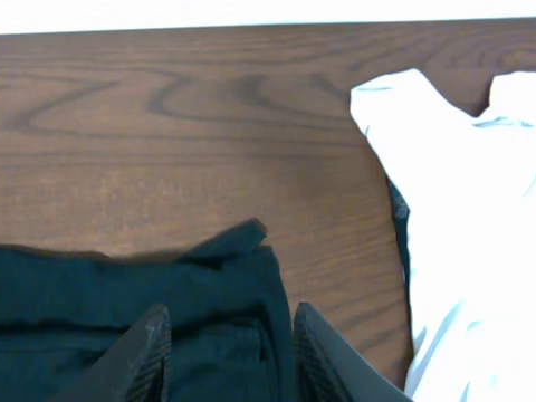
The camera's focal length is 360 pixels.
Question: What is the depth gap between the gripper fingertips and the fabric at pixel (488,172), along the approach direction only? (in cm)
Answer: 22.7 cm.

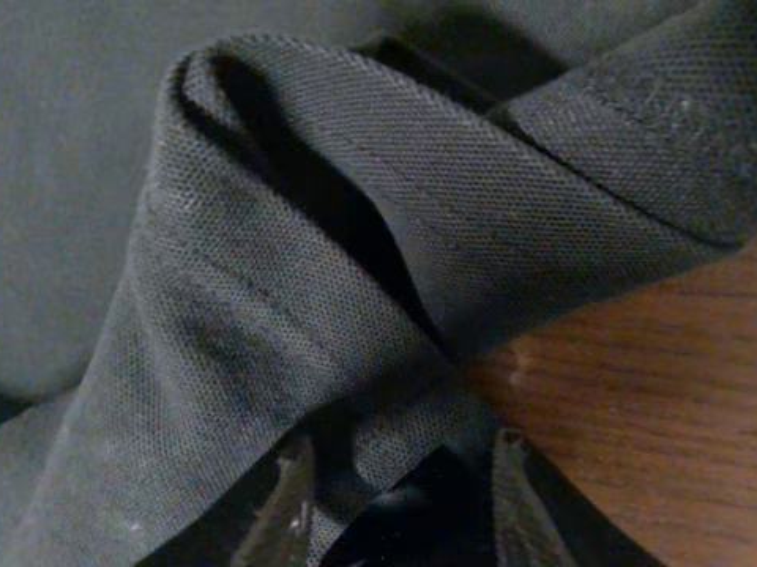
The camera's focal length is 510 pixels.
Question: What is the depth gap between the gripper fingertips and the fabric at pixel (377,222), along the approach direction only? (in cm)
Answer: 1.9 cm.

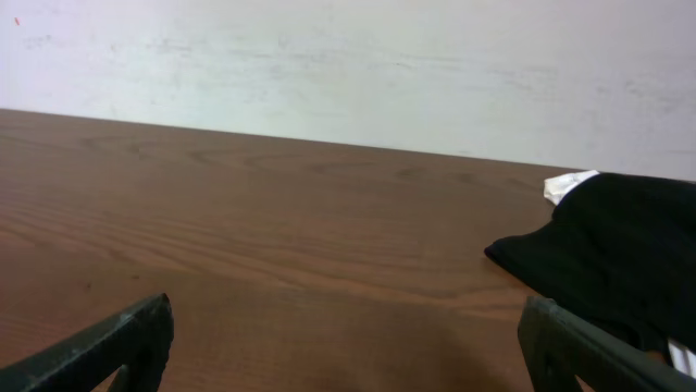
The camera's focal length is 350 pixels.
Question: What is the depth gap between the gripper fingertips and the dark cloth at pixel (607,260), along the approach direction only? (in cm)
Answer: 22.1 cm.

